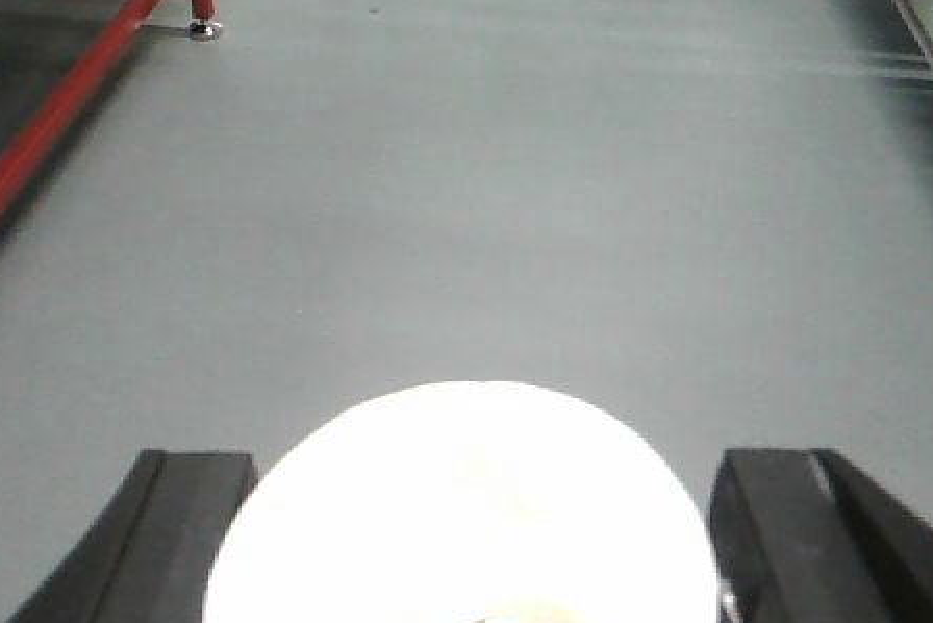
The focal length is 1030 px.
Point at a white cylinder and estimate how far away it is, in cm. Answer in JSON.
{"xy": [446, 507], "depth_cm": 14.4}
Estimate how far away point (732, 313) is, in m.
1.753
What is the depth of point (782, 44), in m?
2.438
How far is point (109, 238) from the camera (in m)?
1.840
